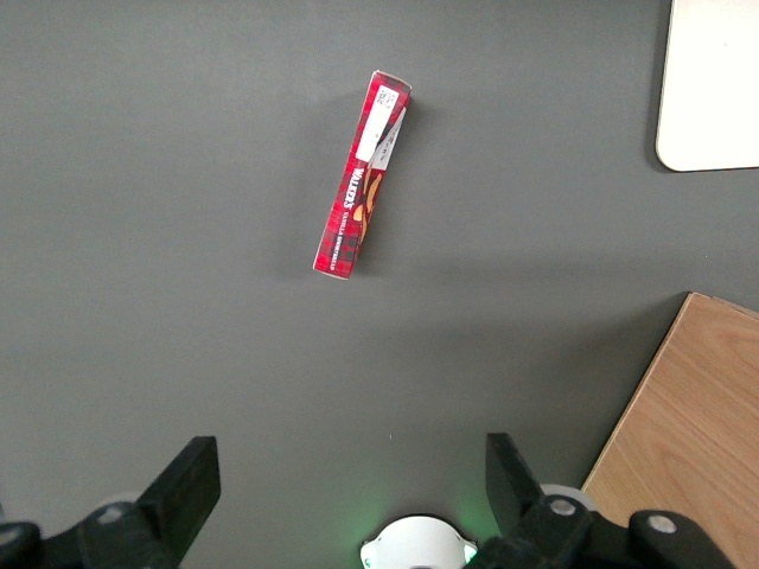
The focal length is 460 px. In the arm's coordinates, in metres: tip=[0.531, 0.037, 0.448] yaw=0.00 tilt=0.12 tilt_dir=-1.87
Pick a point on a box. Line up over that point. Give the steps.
Box: pixel (388, 95)
Spot straight below the gripper: (383, 235)
Error right in the picture ≈ 0.009 m
Error up in the picture ≈ 0.155 m
Picture right, in the arm's axes = (cos(yaw), sin(yaw)) = (cos(0.00), sin(0.00)) = (1.000, 0.000)
Picture up, in the arm's axes = (-sin(yaw), cos(yaw)) = (0.000, 1.000)
Move = error right × picture right + error up × picture up = 0.009 × (1.000, 0.000) + 0.155 × (0.000, 1.000) = (0.009, 0.155) m
New position = tip + move = (0.531, 0.037) + (0.009, 0.155) = (0.540, 0.192) m
Distance to move = √(0.009² + 0.155²) = 0.155 m
Lined up to begin with (within 0.02 m)? 0.155 ≥ 0.02, so no
